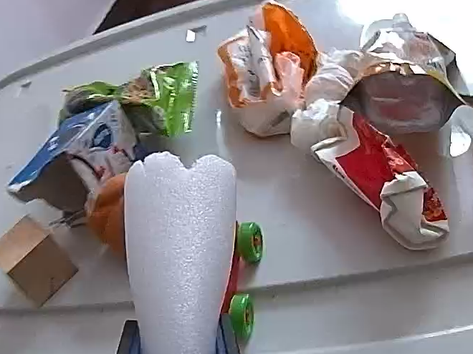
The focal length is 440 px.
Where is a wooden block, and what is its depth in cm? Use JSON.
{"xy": [36, 260], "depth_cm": 24.2}
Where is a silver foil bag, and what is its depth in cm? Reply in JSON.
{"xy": [405, 81], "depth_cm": 19.6}
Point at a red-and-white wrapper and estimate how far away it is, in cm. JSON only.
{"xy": [383, 174], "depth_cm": 18.7}
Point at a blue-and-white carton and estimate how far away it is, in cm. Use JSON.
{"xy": [79, 153], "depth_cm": 24.8}
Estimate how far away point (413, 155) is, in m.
0.229
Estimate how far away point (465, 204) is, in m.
0.195
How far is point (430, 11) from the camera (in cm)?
31.9
